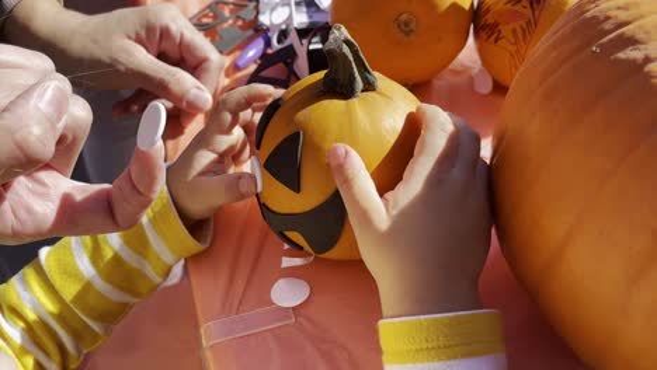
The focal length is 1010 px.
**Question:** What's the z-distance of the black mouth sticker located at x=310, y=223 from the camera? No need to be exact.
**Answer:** Maybe 491 millimetres.

